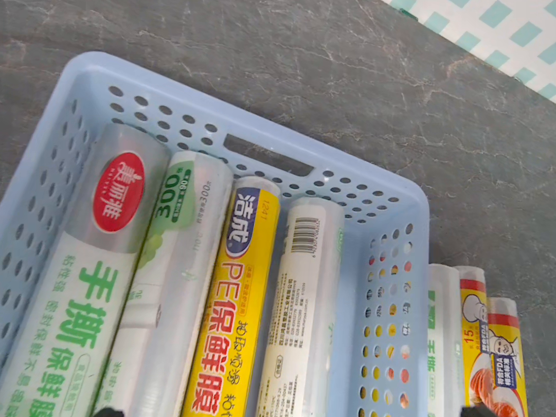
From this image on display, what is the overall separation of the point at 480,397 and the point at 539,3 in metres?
0.48

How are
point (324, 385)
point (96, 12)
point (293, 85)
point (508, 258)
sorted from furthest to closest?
point (508, 258) → point (293, 85) → point (96, 12) → point (324, 385)

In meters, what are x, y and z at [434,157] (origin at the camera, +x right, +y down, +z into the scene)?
(0.186, -0.055, 0.410)

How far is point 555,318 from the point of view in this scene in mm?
401

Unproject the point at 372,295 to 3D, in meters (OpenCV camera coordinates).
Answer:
(0.080, 0.070, 0.284)

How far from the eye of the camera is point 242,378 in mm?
219

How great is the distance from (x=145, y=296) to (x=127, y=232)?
0.04 meters

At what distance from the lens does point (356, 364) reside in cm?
27.7

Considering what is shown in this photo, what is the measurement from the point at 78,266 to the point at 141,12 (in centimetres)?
23.4

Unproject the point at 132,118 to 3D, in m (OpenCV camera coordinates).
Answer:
(-0.097, -0.056, 0.238)

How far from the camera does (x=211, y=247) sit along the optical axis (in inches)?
9.37

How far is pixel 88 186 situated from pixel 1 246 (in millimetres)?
62

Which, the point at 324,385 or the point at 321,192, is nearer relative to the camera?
the point at 324,385

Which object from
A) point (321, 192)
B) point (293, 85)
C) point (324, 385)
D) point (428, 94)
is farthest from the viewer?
point (428, 94)

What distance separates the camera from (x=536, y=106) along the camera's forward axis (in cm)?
53.2

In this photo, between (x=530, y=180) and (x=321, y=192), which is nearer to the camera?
(x=321, y=192)

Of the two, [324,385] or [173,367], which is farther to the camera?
[324,385]

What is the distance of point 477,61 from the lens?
1.662 ft

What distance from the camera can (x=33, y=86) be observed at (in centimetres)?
27.1

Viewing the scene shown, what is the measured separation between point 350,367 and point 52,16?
36.4cm

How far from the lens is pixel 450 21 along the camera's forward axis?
512 millimetres

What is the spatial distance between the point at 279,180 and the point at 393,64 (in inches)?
10.13

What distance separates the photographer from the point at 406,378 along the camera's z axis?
0.752 ft
